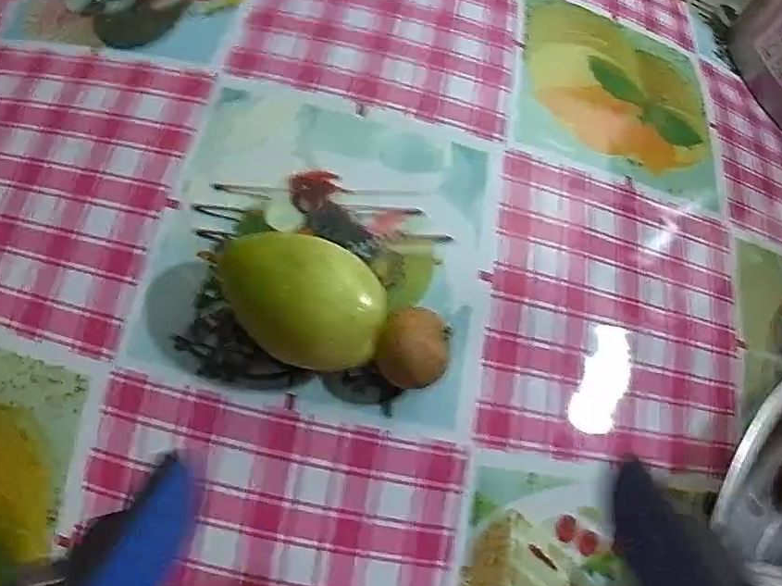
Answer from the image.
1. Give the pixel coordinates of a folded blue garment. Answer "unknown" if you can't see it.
unknown
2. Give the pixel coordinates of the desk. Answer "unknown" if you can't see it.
(369,18)
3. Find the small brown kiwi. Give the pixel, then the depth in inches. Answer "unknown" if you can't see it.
(413,347), 6.8in
